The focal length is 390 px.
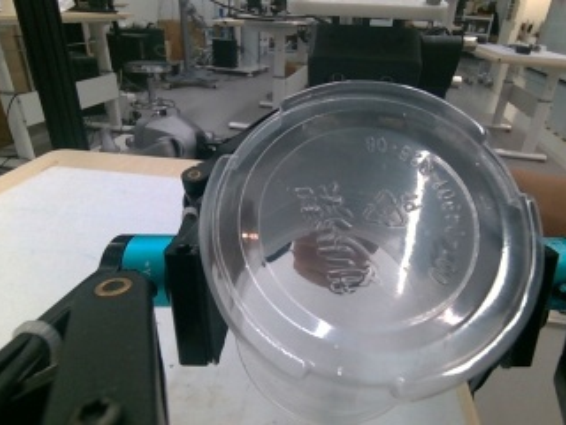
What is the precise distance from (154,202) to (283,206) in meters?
0.433

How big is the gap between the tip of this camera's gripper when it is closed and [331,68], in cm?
6.8

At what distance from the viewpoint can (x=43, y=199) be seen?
48.2 centimetres

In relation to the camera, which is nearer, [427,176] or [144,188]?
[427,176]

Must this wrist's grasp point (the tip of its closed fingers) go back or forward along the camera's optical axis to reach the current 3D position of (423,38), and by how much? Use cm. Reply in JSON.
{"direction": "forward", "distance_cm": 2.7}

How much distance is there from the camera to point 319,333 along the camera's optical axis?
76 millimetres

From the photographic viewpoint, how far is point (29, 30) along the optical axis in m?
1.134

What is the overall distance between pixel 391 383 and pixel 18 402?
2.35 inches

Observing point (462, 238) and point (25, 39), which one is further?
point (25, 39)

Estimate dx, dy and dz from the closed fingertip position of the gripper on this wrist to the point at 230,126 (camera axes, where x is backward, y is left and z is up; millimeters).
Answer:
(-2647, 382, 617)

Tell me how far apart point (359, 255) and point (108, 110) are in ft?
9.219

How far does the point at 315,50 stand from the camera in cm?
14.0

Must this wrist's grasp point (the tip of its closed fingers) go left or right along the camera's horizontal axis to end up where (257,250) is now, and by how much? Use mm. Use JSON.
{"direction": "left", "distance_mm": 22}

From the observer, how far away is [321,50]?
0.458 feet

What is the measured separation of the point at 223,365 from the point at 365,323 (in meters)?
0.224

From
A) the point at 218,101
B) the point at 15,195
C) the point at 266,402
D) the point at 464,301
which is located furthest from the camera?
the point at 218,101

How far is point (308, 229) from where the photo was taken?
0.084m

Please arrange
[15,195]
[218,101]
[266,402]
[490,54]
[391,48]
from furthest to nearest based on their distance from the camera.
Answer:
[218,101], [490,54], [15,195], [266,402], [391,48]

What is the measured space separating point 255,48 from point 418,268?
4.996m

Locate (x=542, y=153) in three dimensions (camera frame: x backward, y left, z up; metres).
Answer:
(-2.649, -1.880, 0.430)

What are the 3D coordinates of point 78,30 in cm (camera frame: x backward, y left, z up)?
(-245.4, 126.3, 112.6)

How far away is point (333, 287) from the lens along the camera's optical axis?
8.0 cm

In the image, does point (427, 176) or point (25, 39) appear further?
point (25, 39)

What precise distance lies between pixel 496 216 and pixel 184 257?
0.068 meters

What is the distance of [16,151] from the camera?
2185mm

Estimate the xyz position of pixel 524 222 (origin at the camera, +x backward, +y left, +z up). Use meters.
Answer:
(-0.080, -0.053, -0.002)

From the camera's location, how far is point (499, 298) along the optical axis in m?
0.076
